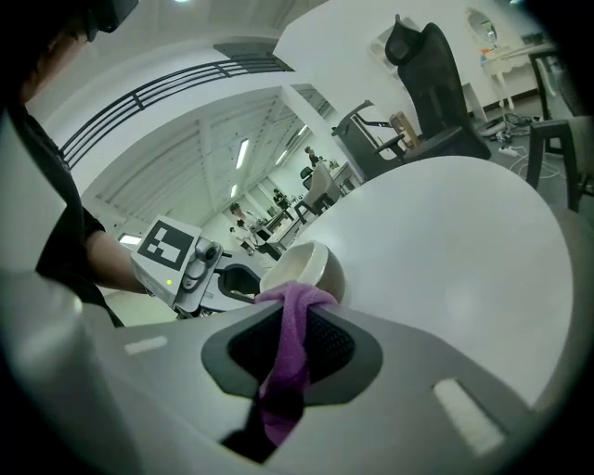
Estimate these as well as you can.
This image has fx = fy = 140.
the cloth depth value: 0.08 metres
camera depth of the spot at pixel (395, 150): 0.76 metres
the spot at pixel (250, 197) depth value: 4.54 metres
